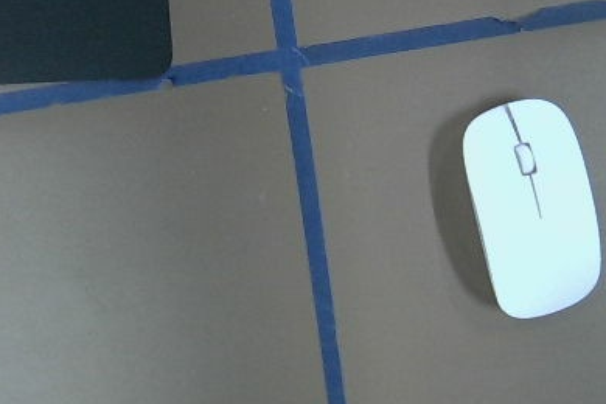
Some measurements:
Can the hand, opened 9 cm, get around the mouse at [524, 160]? yes
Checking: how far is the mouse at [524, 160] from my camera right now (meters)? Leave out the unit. 0.35
